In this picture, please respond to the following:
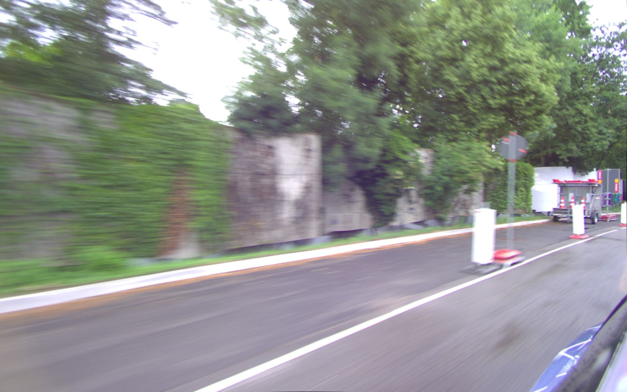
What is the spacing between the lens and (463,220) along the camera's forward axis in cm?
1598

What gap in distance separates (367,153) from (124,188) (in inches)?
328

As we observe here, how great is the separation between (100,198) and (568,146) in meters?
32.7

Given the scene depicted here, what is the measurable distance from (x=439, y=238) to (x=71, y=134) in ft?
37.7

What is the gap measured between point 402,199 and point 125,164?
11.6 metres

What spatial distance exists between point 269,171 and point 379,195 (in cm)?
553

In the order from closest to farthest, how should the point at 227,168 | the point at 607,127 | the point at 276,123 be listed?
the point at 227,168
the point at 276,123
the point at 607,127

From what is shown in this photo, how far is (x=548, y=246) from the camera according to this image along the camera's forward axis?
395 inches

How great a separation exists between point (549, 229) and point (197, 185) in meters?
15.5

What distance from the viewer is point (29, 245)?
7.10 metres

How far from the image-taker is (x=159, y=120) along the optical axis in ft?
28.0

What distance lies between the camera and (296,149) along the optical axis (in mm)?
12013

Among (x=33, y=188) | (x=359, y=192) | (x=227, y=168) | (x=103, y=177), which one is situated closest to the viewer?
(x=33, y=188)

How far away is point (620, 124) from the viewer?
93.2 feet

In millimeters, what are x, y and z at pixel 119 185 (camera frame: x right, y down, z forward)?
(-4882, -179, 8343)

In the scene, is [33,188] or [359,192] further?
[359,192]

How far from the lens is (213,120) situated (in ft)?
32.2

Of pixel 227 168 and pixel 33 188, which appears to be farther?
pixel 227 168

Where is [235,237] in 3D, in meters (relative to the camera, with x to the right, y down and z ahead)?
(-2.48, 1.46, 10.92)

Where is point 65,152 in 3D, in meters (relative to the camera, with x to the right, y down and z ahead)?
(-5.81, -0.91, 7.72)

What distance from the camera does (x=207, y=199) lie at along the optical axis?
29.1ft

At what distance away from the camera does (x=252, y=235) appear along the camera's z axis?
11.5m

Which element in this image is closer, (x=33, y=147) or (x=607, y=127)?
(x=33, y=147)
